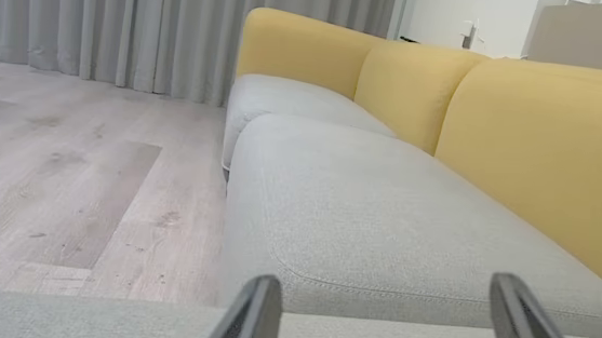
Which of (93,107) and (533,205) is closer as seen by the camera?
(533,205)

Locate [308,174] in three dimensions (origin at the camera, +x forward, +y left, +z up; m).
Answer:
(0.928, -0.015, -0.011)

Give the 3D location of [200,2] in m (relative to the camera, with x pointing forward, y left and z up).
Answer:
(3.490, 0.587, 0.989)

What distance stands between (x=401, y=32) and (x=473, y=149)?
201.0cm

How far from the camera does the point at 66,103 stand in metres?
2.73

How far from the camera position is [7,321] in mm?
339

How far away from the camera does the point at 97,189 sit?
1.68 metres

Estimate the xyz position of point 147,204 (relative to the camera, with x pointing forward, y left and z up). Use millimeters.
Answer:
(1635, 444, -110)

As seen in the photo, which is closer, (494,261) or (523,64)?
(494,261)

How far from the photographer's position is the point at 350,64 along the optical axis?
277.0cm

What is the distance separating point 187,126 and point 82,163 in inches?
38.27

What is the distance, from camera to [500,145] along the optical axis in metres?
1.28

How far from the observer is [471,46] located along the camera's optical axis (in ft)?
7.44

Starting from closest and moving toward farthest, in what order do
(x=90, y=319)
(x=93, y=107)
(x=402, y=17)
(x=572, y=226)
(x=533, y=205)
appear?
(x=90, y=319)
(x=572, y=226)
(x=533, y=205)
(x=93, y=107)
(x=402, y=17)

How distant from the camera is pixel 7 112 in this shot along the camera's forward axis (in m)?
2.32

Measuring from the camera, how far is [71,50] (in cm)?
345.9

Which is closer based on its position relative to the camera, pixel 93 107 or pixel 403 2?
pixel 93 107

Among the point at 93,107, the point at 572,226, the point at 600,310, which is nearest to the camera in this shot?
the point at 600,310

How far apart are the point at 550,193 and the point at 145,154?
1.56 m

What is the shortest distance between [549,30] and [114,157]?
61.92 inches

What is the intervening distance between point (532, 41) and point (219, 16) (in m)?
2.17

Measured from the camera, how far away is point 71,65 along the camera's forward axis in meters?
3.48

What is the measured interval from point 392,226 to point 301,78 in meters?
2.13
